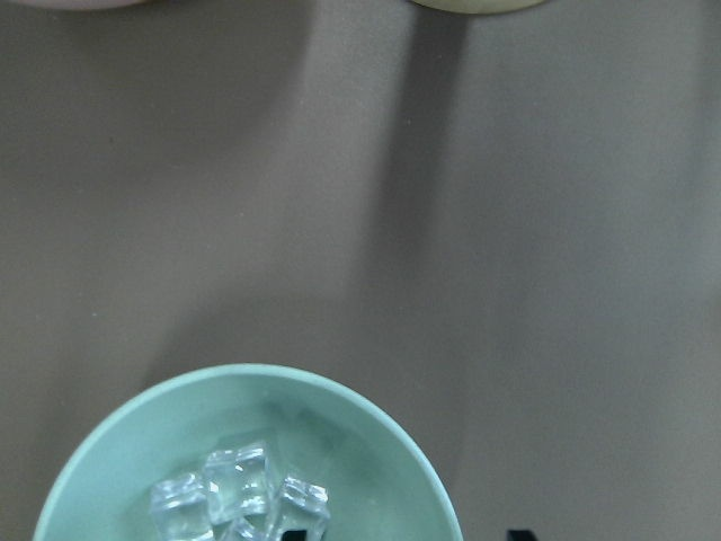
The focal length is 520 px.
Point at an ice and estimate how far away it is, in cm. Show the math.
Location: (178, 502)
Opposite edges: (151, 515), (206, 505)
Size in pixels = √((206 - 151)² + (515 - 505)²) = 56 px
Real size ≈ 2.0 cm
Depth = focal length × real size / size in pixels = 520 × 2.0 / 56 = 18.6 cm
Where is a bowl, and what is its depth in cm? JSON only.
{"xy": [336, 440], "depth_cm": 20.7}
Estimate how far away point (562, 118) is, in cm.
22.8
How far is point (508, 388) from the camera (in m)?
0.22
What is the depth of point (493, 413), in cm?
21.7
